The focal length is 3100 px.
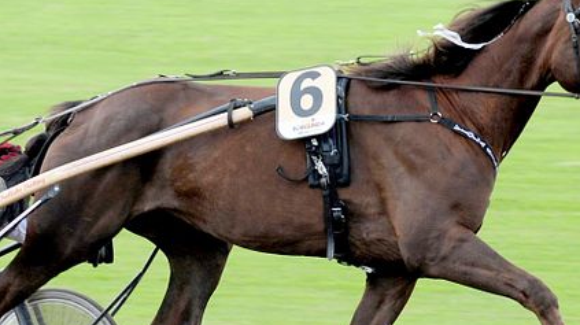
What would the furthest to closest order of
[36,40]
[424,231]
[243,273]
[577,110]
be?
1. [36,40]
2. [577,110]
3. [243,273]
4. [424,231]

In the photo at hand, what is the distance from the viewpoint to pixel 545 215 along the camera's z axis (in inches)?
887

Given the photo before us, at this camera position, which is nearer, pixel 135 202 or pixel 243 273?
pixel 135 202

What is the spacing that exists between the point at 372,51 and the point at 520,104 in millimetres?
25517

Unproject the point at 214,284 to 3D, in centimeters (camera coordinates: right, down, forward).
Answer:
(-31, 50, 1282)

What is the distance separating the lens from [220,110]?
11711 mm

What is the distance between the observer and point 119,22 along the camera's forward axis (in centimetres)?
4308

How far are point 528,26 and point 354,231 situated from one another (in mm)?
995

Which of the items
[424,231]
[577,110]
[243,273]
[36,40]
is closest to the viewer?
[424,231]

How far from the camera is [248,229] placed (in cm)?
1168

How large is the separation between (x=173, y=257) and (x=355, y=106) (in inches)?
59.4

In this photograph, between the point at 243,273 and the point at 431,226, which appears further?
the point at 243,273

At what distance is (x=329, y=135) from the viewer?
11.4 m

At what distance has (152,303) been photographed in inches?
718

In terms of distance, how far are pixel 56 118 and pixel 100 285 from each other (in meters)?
6.76

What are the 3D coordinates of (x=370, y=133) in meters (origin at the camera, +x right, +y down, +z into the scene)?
(0.30, -0.11, 11.46)

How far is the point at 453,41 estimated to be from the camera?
11.7m

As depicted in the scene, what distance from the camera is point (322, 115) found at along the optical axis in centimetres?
1127

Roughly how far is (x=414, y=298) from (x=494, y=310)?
0.79 m

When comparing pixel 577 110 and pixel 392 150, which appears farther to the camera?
pixel 577 110

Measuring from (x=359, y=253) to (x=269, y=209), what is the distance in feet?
1.23

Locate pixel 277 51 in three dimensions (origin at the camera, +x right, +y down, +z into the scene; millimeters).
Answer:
(-153, -1373, 38391)

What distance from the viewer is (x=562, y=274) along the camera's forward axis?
19.4 m
